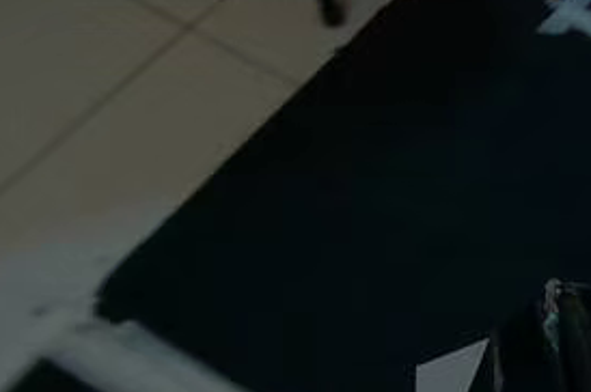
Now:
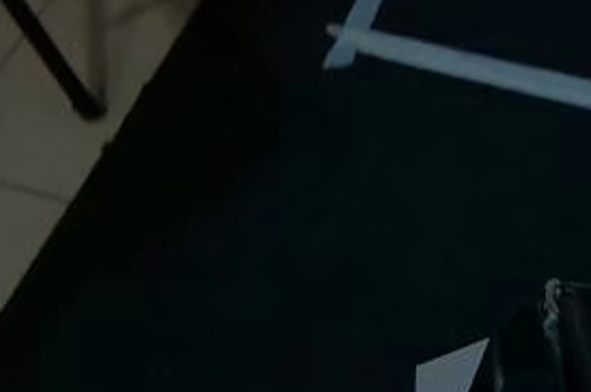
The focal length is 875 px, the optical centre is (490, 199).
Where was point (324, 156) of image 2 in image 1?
[524, 104]
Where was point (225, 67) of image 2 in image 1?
[452, 10]
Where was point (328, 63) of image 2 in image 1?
[542, 29]
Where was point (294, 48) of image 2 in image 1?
[515, 8]
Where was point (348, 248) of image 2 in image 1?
[530, 186]
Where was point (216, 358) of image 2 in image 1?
[398, 247]
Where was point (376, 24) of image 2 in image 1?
out of view
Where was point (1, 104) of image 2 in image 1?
out of view
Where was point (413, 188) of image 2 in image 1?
out of view
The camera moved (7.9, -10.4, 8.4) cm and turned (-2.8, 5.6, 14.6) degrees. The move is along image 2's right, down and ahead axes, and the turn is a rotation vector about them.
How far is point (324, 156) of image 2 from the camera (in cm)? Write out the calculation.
Match in image 1: (524, 104)
Lens distortion: small
Corrected for the turn = (524, 104) rotated by (2.8, -5.6, -14.6) degrees = (408, 66)
Shift in y = 66 − 156 = -90 px
Pixels from centre = 66 − 199 = -133 px
Depth = (focal length × move down − pixels from centre × move ahead) ÷ shift = (875 × (-10.4) − (-133) × 8.4) ÷ (-90) = (-9100 − (-1117.2)) ÷ (-90) = -7982.8 ÷ (-90) = 88.7 cm
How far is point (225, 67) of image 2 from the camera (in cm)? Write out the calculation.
Match in image 1: (452, 10)
Lens distortion: small
Corrected for the turn = (452, 10) rotated by (2.8, -5.6, -14.6) degrees = (312, -10)
Shift in x = 312 − 225 = 87 px
Pixels from centre = 312 − 490 = -178 px
Depth = (focal length × move right − pixels from centre × move ahead) ÷ shift = (875 × 7.9 − (-178) × 8.4) ÷ 87 = (6912.5 − (-1495.2)) ÷ 87 = 8407.7 ÷ 87 = 96.6 cm
